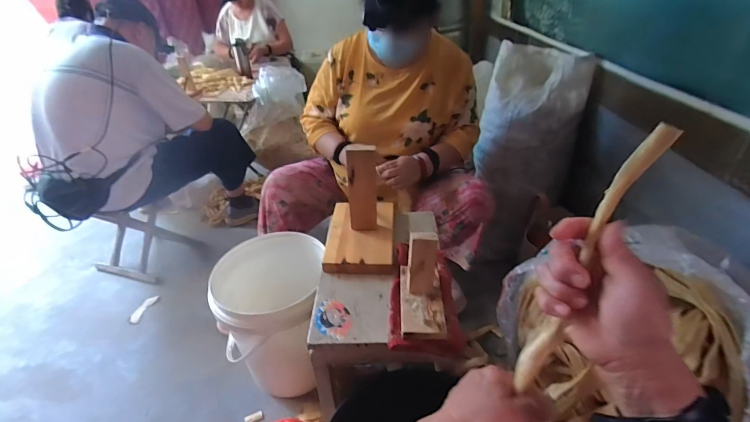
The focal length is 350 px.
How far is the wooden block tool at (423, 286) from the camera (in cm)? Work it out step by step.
Opposite edges: (420, 232), (424, 339)
True span parallel to the image plane: about 17.7 cm
Apparent span = sqrt((424 - 420)^2 + (339 - 232)^2) = 107 px
Distance = focal length * true span / apparent span = 350 * 17.7 / 107 = 57.9 cm
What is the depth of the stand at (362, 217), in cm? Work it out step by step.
Opposite edges: (359, 145), (359, 274)
True span parallel to the image plane: about 25.6 cm
Apparent span = 274 - 145 = 129 px
Distance = focal length * true span / apparent span = 350 * 25.6 / 129 = 69.5 cm
